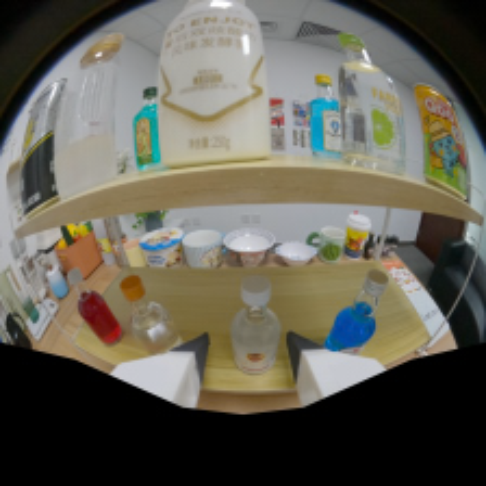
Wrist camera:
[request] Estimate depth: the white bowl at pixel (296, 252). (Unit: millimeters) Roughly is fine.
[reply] 588 millimetres
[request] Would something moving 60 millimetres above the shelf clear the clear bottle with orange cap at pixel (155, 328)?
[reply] No
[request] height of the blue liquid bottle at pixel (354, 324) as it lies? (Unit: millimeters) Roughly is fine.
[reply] 99 millimetres
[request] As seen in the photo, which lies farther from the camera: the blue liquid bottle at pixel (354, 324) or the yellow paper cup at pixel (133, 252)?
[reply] The yellow paper cup
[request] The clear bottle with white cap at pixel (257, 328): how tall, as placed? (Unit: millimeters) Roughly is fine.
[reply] 98 millimetres
